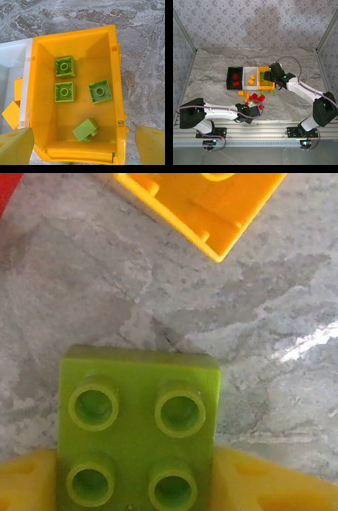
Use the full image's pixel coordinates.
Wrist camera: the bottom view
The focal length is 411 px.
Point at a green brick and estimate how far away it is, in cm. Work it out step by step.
Location: (139, 442)
Opposite edges: (57, 456), (212, 461)
Span in the image = sqrt((212 - 57)^2 + (461 - 456)^2) = 155 px
True span ≈ 3.1 cm
Distance = focal length * true span / span in the image = 411 * 3.1 / 155 = 8.2 cm
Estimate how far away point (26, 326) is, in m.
0.089
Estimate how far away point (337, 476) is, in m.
0.091
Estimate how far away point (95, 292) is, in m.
0.087
